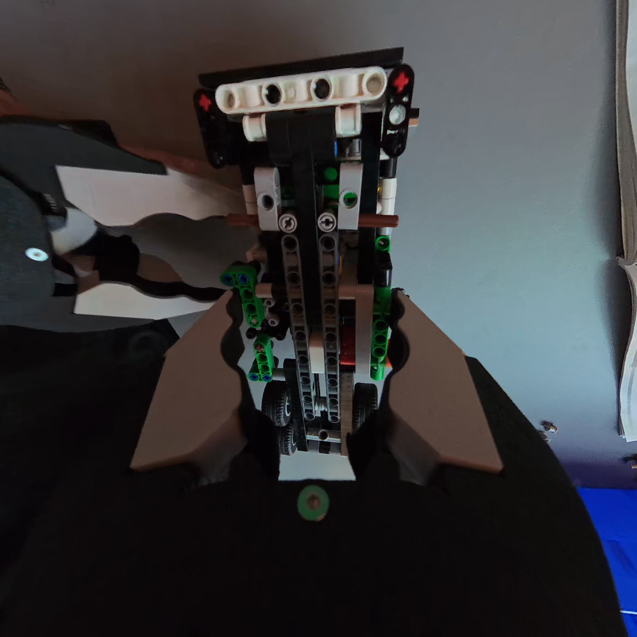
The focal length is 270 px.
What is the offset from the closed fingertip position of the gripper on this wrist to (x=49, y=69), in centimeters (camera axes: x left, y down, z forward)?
(16.6, -13.9, 1.4)

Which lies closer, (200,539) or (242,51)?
(200,539)

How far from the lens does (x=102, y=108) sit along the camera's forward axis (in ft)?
0.57

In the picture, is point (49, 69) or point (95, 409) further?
point (95, 409)

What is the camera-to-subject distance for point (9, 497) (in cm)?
21.7

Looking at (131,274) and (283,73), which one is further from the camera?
(131,274)

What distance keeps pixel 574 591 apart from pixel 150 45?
26.6 cm

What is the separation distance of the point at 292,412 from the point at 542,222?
20.1cm

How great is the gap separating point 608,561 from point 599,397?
6.19 inches

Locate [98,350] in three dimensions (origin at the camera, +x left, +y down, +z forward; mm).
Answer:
(230, 33, 279)

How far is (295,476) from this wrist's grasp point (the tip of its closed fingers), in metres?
0.33

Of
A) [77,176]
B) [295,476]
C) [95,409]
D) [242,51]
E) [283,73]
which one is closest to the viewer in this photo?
[283,73]

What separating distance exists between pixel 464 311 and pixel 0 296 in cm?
27.8

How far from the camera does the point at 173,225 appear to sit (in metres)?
0.21

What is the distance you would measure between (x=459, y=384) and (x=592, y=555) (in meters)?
0.04

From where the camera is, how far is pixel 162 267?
7.90 inches

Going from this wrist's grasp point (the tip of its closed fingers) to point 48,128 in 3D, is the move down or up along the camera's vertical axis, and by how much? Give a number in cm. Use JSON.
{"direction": "up", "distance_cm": 5.7}

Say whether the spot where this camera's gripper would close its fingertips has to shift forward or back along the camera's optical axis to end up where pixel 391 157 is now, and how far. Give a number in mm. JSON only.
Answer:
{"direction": "back", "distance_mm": 56}

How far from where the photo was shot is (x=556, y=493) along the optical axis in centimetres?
5.4

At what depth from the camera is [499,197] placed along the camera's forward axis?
0.17 metres

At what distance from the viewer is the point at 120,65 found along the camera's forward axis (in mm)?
160

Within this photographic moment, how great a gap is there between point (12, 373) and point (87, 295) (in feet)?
0.54

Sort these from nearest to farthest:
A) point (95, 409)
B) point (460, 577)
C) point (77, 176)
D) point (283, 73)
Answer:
point (460, 577)
point (283, 73)
point (77, 176)
point (95, 409)

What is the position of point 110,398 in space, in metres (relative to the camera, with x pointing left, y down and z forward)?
(0.217, 0.084, 0.279)

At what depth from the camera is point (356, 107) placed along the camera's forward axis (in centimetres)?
8.5

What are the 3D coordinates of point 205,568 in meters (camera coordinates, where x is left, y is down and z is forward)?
(0.018, 0.039, 0.042)

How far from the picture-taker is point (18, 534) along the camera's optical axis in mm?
219
